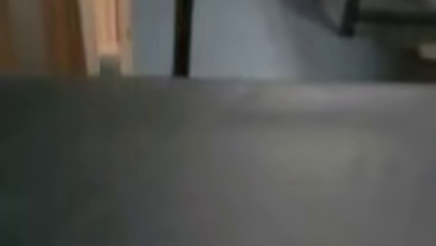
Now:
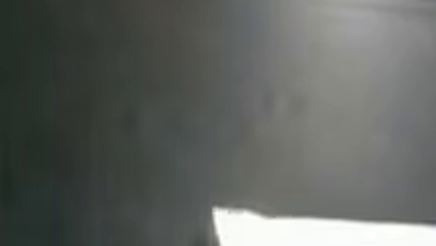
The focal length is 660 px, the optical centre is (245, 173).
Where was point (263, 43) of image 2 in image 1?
[249, 219]
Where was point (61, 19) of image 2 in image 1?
out of view
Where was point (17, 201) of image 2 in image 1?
out of view
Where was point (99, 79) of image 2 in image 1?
out of view
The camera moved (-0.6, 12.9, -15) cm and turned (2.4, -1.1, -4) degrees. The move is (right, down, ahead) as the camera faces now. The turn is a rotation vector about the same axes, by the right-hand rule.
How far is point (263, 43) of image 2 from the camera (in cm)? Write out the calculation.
Match in image 1: (249, 219)
Lens distortion: small
With the camera's turn undone = (249, 219) rotated by (-2.4, 1.1, 4) degrees = (258, 247)
Parallax in y = 247 − 43 = 204 px
Pixels from centre = 247 − 173 = 74 px
Depth = (focal length × move down − pixels from centre × move ahead) / parallax = (660 × 12.9 − 74 × (-15)) / 204 = (8514 − (-1110)) / 204 = 9624 / 204 = 47.2 cm
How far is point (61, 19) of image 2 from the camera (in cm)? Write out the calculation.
Match in image 1: out of view, so can't triangulate
Estimated depth ≈ 46.1 cm
